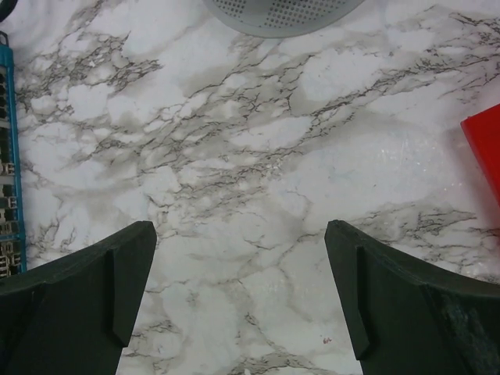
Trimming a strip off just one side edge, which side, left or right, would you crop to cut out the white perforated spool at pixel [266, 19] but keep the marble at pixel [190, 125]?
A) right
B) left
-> A
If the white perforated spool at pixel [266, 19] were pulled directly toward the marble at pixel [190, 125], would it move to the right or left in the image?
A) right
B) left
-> B
